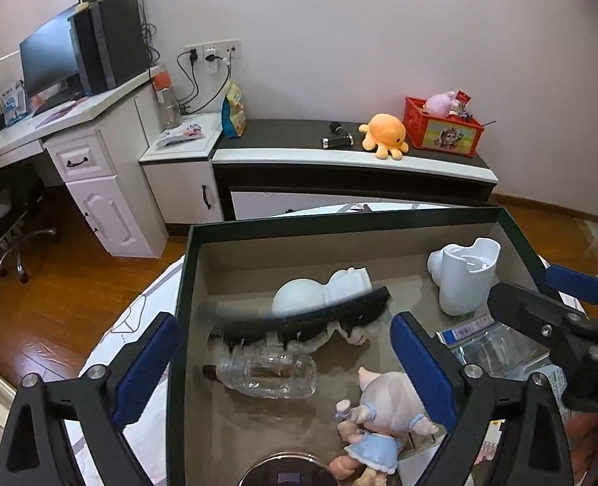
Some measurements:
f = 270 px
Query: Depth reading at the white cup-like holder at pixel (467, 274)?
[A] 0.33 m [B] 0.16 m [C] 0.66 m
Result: [B]
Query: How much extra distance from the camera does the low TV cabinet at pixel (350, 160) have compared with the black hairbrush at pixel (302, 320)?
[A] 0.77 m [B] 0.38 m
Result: [A]
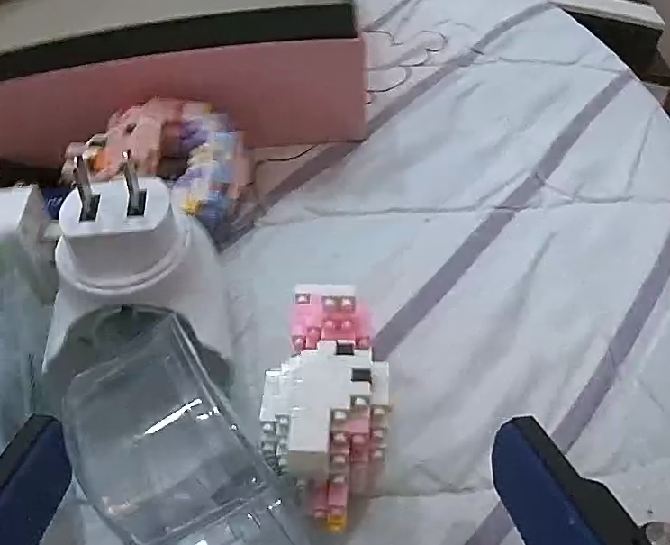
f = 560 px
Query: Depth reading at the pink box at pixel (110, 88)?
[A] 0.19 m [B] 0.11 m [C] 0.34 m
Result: [A]
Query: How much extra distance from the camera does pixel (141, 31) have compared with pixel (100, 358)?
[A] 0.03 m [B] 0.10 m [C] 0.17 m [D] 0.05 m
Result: [D]
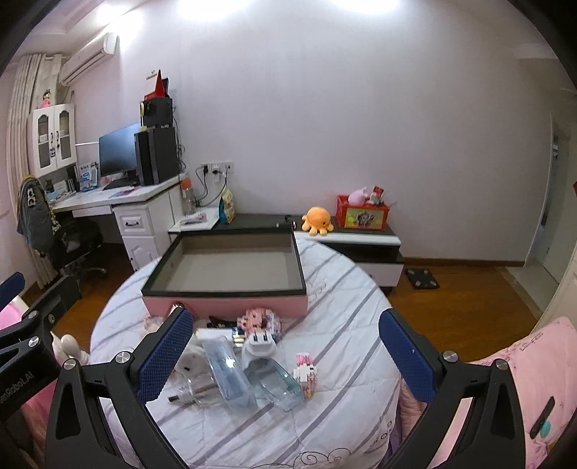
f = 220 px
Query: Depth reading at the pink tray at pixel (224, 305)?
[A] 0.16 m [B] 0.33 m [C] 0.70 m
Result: [B]
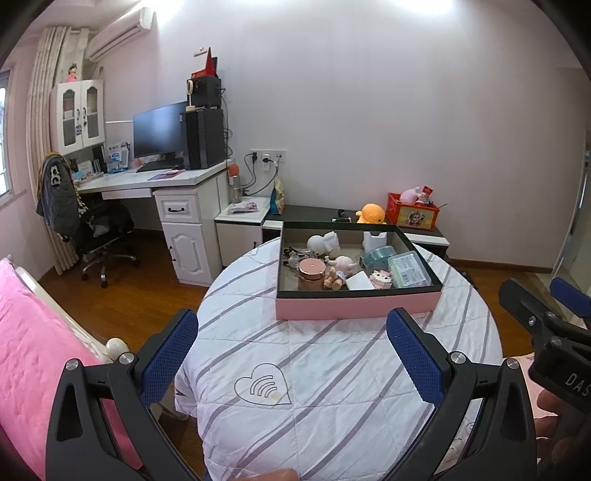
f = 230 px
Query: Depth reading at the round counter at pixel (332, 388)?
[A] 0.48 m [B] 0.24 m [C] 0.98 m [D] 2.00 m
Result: [B]
